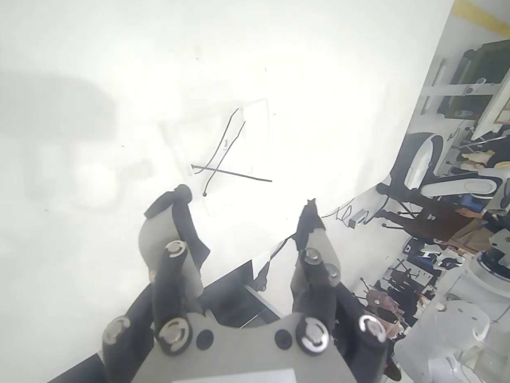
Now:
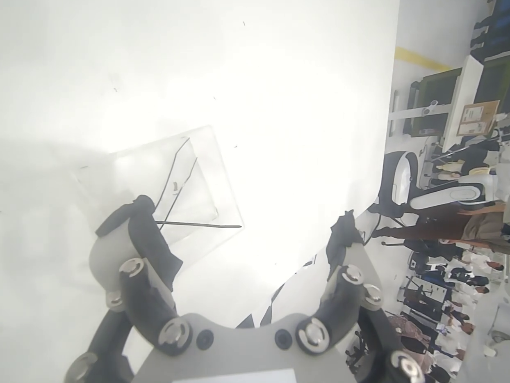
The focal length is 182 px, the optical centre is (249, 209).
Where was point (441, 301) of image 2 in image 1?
[424, 284]
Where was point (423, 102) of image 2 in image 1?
[472, 76]
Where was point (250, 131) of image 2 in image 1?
[288, 101]
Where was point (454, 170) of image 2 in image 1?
[479, 160]
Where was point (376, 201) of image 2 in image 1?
[386, 182]
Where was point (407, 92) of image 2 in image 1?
[457, 62]
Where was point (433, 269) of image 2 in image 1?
[425, 255]
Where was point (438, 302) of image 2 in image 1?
[420, 285]
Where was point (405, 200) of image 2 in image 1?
[417, 186]
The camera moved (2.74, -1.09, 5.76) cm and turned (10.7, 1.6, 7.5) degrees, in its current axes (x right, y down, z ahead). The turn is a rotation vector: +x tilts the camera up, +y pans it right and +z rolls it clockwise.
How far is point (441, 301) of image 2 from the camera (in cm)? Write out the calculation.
In image 1: (424, 284)
Lens distortion: small
With the camera's turn undone = (424, 284) rotated by (-10.7, -1.6, -7.5) degrees = (440, 299)
Disparity in y = 299 − 301 = -2 px, too small to triangulate
Depth by eye ≈ 394.6 cm
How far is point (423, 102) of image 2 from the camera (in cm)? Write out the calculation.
In image 1: (472, 76)
Lens distortion: small
With the camera's turn undone = (472, 76) rotated by (-10.7, -1.6, -7.5) degrees = (421, 103)
Disparity in x = 421 − 423 = -2 px, too small to triangulate
Depth by eye ≈ 226.2 cm
